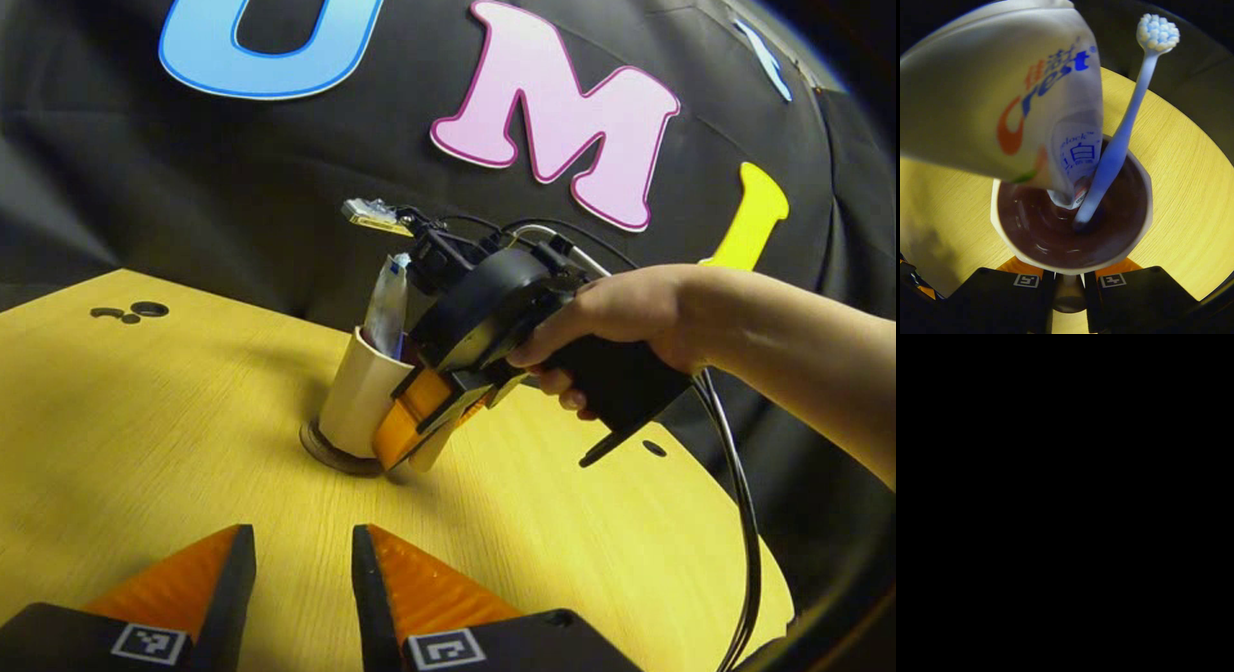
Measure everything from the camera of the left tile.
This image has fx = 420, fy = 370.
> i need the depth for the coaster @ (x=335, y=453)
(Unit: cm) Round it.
32
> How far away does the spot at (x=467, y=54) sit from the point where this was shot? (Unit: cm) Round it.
42
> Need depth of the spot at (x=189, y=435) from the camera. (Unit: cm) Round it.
27
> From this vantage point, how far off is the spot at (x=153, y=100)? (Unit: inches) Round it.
14
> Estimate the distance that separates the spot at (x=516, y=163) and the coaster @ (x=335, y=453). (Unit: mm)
459
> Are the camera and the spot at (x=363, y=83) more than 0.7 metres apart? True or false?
false
